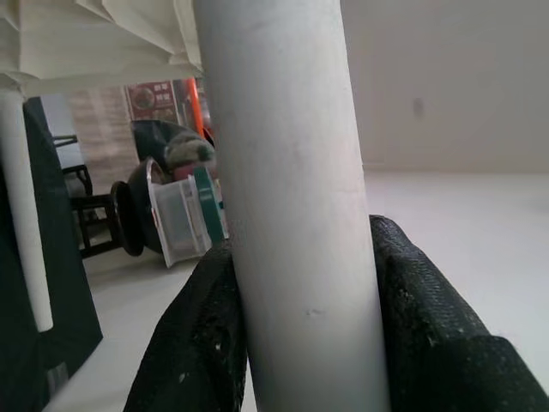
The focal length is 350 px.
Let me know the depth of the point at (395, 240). 0.073 m
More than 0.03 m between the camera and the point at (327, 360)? Yes
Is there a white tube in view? Yes
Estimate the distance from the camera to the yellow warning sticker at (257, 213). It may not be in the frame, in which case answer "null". null
